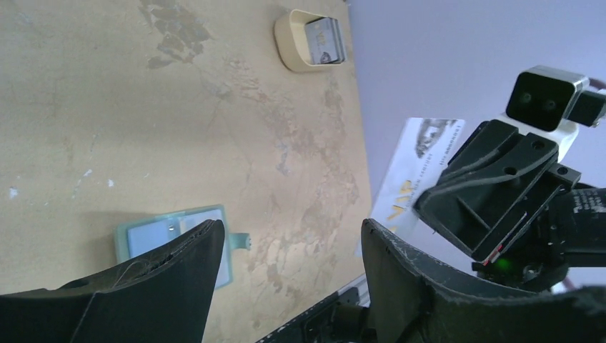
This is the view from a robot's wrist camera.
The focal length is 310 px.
What distance is point (116,209) from the camera at in meters? Number only.

0.300

point (281,36) further from lens than point (106,101)
Yes or no?

yes

camera to point (512,222) distance pls
I need it in meters. Number only.

0.216

Estimate the camera's range to point (443,18). I need it in meters. Number only.

0.732

What's the distance to point (310,245) from the camera position in meters? Number only.

0.559

What depth does the camera see point (126,251) at in meters? Number only.

0.279

